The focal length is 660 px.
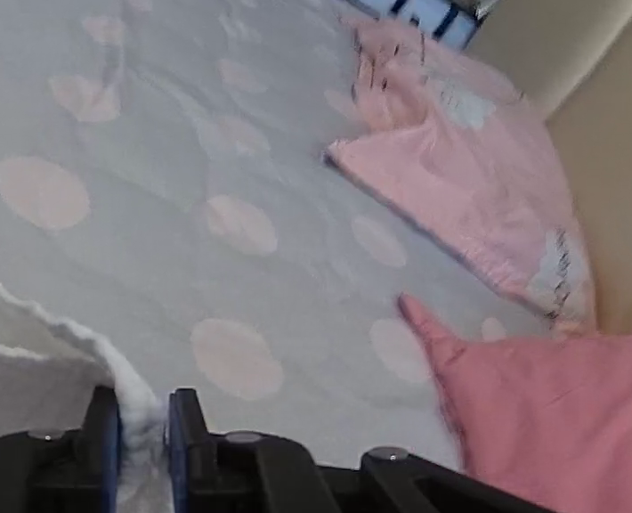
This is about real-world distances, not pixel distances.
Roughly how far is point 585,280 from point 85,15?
67.8 centimetres

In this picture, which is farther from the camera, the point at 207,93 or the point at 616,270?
the point at 616,270

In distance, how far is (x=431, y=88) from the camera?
0.878 m

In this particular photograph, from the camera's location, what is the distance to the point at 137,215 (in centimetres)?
47.2

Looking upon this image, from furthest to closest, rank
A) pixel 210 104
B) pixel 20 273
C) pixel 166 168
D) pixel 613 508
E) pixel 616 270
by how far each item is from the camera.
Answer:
pixel 616 270, pixel 210 104, pixel 166 168, pixel 613 508, pixel 20 273

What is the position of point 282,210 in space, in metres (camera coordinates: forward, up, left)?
(0.599, 0.040, 0.029)

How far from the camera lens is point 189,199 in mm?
523

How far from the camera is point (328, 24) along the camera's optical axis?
1.112 metres

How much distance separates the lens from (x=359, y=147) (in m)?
0.740

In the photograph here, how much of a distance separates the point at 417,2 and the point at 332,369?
3.897ft

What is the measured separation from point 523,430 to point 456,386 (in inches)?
2.78

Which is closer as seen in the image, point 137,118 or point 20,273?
point 20,273

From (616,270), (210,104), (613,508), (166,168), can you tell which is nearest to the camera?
(613,508)

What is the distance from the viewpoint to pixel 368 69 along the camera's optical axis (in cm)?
101.1

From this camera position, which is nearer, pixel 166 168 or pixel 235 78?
pixel 166 168

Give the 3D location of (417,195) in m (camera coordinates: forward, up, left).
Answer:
(0.755, 0.067, -0.116)

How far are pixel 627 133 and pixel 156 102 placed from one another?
71.5 centimetres

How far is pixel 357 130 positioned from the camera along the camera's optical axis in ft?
2.743

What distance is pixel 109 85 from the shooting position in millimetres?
570

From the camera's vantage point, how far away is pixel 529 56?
47.67 inches

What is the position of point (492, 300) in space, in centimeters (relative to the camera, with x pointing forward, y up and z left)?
(74.3, -4.8, -20.1)

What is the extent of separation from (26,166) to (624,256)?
761 millimetres

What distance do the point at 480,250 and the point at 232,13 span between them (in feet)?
1.489
